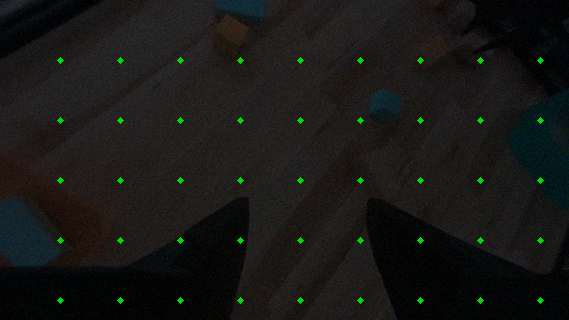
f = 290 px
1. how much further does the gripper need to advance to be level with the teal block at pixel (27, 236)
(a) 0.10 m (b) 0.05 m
(a) 0.10 m
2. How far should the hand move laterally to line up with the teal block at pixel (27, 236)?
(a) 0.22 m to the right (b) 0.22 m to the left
(b) 0.22 m to the left
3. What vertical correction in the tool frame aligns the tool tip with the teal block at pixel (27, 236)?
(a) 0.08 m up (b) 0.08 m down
(b) 0.08 m down
